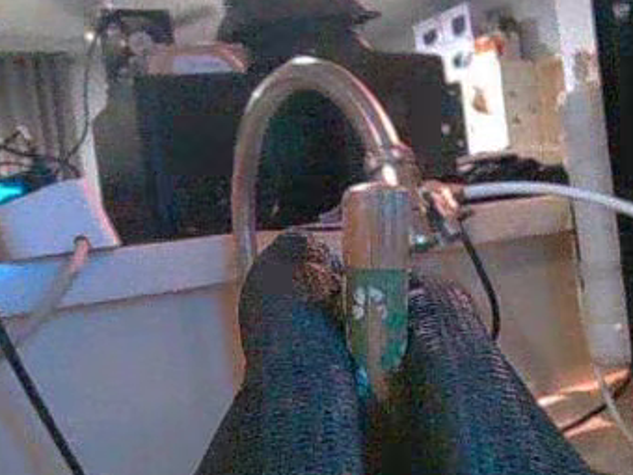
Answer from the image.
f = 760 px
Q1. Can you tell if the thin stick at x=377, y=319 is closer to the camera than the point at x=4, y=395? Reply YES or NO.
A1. YES

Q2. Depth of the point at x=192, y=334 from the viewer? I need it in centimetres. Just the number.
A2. 53.4

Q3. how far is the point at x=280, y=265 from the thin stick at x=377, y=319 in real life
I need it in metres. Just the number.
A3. 0.021

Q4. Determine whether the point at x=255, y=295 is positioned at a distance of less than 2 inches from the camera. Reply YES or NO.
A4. NO

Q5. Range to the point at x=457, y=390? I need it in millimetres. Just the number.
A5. 70

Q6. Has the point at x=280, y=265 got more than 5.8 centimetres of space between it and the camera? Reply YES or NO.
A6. YES

